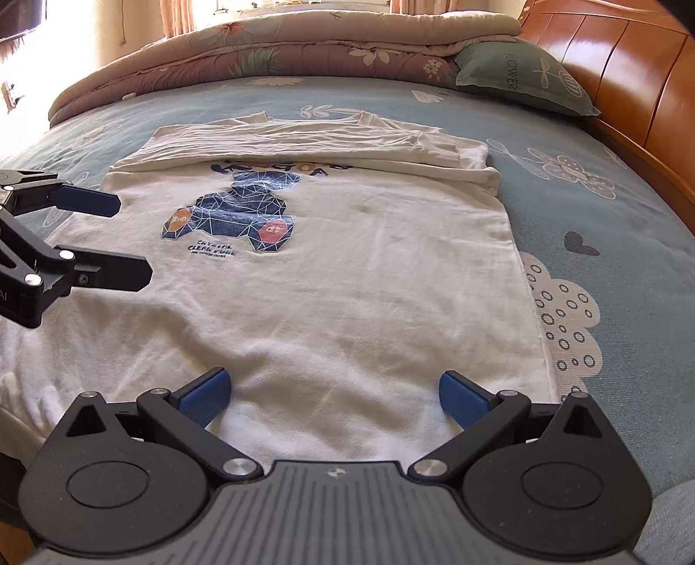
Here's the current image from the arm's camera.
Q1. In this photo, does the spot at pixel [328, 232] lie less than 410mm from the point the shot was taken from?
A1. yes

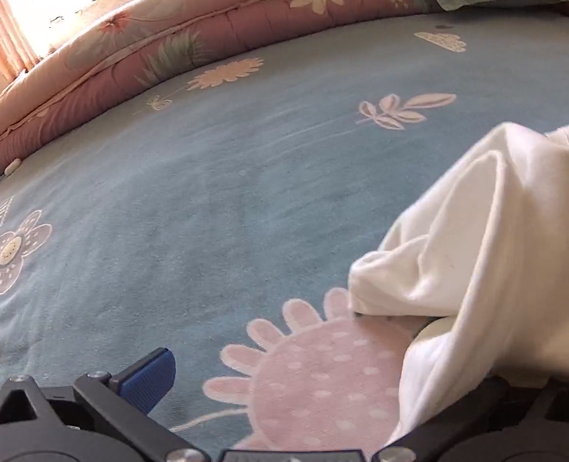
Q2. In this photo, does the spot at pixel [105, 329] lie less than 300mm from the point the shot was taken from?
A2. yes

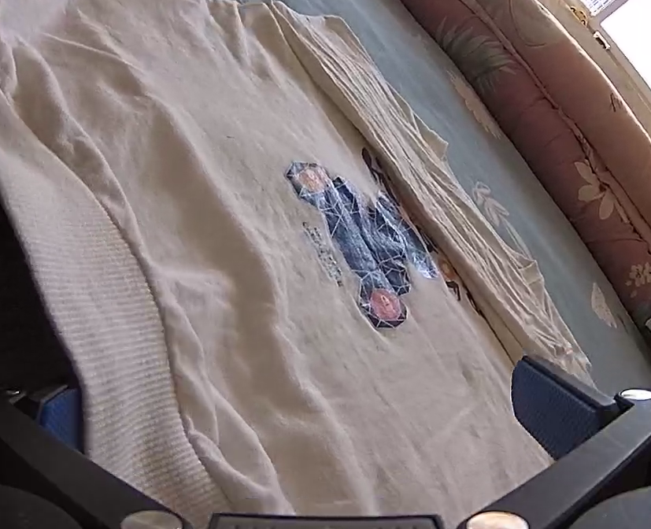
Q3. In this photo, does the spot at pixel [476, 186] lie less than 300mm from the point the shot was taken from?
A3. no

